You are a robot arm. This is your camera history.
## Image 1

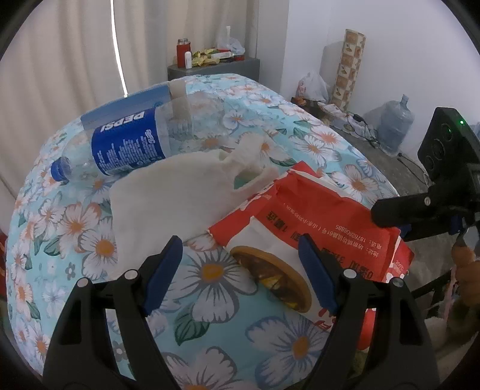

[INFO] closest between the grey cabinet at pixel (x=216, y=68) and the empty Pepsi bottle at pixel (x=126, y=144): the empty Pepsi bottle
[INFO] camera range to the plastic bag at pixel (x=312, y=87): 1234 mm
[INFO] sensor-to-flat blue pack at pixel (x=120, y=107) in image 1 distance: 178 mm
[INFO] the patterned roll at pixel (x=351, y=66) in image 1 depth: 938 mm
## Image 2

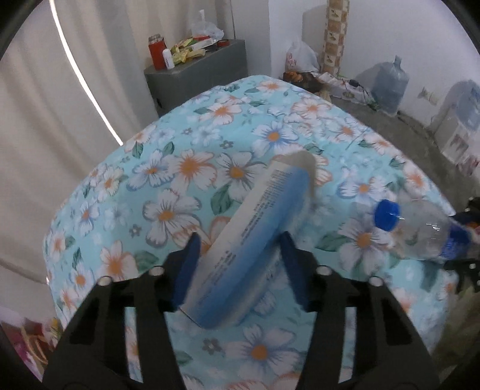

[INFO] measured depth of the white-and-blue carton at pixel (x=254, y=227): 110 mm
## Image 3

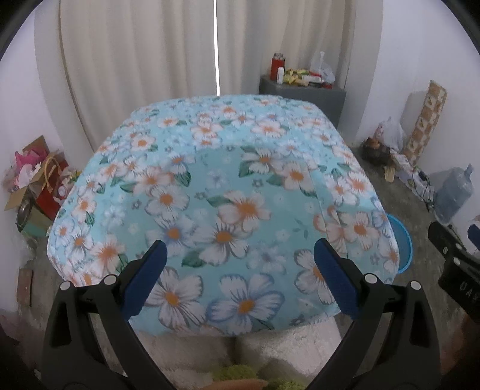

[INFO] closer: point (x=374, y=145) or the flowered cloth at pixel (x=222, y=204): the flowered cloth at pixel (x=222, y=204)
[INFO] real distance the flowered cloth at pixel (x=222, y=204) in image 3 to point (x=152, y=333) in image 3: 185 mm
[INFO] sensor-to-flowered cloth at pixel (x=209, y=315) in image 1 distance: 102 mm
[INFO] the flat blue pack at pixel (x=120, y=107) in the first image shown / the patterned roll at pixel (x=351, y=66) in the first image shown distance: 1473 mm
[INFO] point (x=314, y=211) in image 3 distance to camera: 238 mm
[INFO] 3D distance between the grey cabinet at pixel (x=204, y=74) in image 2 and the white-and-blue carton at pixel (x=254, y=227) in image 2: 862 mm
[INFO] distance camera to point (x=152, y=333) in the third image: 133 mm
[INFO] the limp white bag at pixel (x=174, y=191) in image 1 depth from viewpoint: 147 mm
